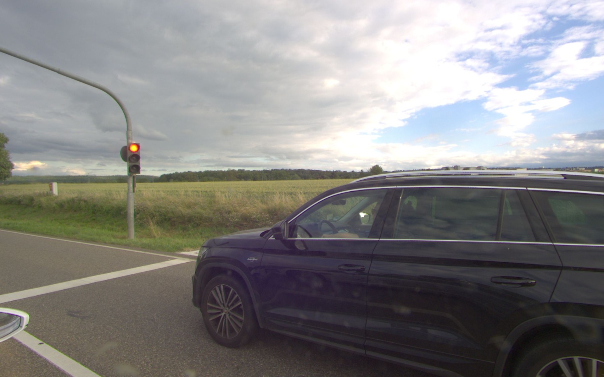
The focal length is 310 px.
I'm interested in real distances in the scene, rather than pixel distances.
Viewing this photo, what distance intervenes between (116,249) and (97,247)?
974mm

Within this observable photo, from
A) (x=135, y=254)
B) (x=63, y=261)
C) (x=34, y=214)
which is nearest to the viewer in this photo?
(x=63, y=261)

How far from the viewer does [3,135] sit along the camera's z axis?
36456mm

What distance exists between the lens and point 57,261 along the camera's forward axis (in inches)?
284

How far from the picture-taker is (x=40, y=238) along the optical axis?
1116 centimetres

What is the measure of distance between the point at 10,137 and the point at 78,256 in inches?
1723

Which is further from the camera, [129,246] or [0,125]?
[0,125]

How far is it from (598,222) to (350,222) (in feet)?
8.46

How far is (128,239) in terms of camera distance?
10.3 metres

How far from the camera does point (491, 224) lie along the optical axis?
2.12 m

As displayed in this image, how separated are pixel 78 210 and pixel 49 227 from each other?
6.62 metres

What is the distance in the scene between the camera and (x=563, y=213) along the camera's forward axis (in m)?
1.85

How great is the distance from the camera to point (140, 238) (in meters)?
10.4

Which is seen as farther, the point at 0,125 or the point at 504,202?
the point at 0,125

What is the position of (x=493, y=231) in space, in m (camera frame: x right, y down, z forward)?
(1.27, 0.24, 2.05)

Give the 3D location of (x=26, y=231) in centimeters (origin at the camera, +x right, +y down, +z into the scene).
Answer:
(-1215, 158, 1363)

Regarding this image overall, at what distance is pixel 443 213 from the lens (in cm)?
239

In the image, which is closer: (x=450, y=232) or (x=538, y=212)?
(x=538, y=212)

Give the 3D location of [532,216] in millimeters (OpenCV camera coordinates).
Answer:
(1433, 137, 1927)

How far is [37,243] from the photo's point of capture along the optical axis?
32.9 feet

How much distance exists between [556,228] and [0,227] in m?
21.5

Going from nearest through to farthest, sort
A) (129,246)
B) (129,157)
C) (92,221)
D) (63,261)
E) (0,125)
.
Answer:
(63,261), (129,246), (129,157), (92,221), (0,125)

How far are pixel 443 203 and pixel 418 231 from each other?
27 cm
